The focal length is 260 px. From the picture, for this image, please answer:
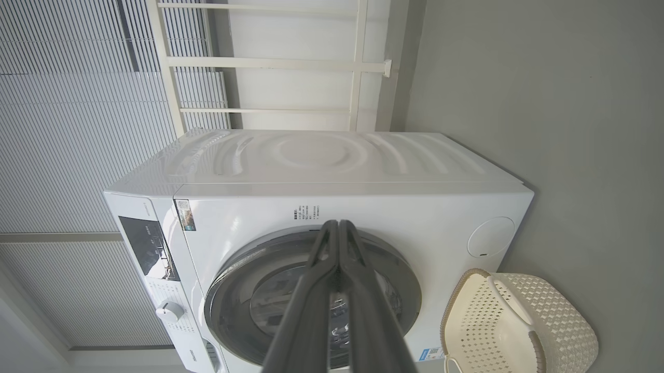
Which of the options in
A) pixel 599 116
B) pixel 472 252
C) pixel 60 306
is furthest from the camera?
pixel 60 306

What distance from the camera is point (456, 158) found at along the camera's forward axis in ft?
2.20

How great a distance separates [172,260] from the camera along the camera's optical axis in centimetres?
51.3

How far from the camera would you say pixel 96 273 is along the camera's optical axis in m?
1.78

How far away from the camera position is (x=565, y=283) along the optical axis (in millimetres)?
469

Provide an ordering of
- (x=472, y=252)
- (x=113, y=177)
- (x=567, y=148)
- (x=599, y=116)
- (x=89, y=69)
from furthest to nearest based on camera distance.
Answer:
1. (x=113, y=177)
2. (x=89, y=69)
3. (x=472, y=252)
4. (x=567, y=148)
5. (x=599, y=116)

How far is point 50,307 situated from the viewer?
6.265ft

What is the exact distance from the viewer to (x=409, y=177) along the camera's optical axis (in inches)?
21.67

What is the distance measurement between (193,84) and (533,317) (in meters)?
1.57

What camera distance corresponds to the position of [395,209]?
0.49 m

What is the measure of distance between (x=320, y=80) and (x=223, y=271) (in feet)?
3.76

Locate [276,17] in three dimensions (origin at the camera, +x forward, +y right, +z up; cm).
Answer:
(116.3, -24.6, 87.2)

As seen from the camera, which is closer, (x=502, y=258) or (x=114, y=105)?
(x=502, y=258)

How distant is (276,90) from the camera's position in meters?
1.33

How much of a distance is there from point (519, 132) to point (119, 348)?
3105 mm

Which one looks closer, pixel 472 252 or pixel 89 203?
pixel 472 252

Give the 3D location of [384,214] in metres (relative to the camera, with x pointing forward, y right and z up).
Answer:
(0.498, 0.107, -0.016)

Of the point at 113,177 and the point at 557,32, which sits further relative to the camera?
the point at 113,177

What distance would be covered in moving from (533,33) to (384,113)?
2.607 ft

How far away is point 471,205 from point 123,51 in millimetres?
1653

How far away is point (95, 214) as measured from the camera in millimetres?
1589

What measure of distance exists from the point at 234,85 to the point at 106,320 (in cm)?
213.9

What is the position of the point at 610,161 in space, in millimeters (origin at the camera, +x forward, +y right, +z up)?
(389, 455, 72)
